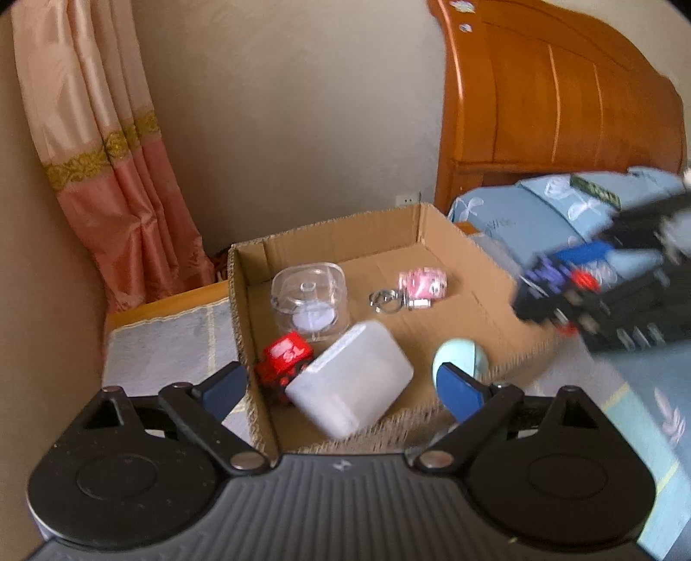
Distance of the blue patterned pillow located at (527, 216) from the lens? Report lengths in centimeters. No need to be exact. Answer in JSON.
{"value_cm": 69}
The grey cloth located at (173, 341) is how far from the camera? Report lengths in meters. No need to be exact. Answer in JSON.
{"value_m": 0.33}
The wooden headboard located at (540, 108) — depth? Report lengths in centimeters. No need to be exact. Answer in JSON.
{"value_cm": 67}
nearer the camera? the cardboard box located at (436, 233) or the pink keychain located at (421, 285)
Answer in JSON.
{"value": "pink keychain"}
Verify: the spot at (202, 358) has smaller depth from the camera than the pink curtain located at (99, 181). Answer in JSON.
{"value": true}
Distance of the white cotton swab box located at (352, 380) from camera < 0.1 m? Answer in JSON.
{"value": false}
